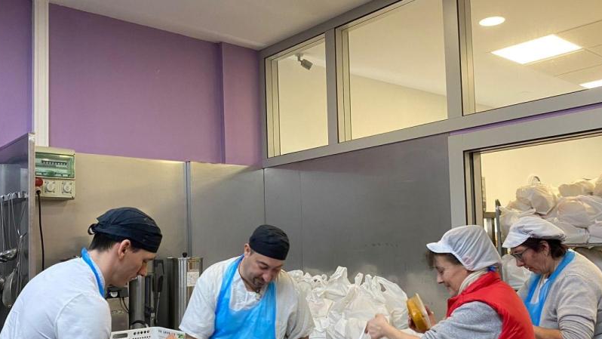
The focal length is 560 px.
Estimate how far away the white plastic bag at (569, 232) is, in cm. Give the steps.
Endpoints: (546, 219), (588, 235)
True size ≈ 25.0 cm
Size in the image = √((588 − 546)² + (235 − 219)²) = 45 px
Depth = focal length × true size ÷ size in the image = 560 × 25.0 ÷ 45 = 311.1 cm
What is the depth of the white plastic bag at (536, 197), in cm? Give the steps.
Endpoints: (520, 187), (553, 208)
True size ≈ 23.0 cm
Size in the image = √((553 − 520)² + (208 − 187)²) = 39 px
Depth = focal length × true size ÷ size in the image = 560 × 23.0 ÷ 39 = 330.3 cm
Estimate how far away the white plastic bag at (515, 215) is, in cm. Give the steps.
Endpoints: (500, 230), (535, 210)
True size ≈ 23.3 cm
Size in the image = √((535 − 500)² + (230 − 210)²) = 40 px
Depth = focal length × true size ÷ size in the image = 560 × 23.3 ÷ 40 = 326.2 cm
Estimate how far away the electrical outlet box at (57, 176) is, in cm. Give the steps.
Endpoints: (55, 148), (55, 199)
True size ≈ 30.7 cm
Size in the image = 199 − 148 = 51 px
Depth = focal length × true size ÷ size in the image = 560 × 30.7 ÷ 51 = 337.1 cm
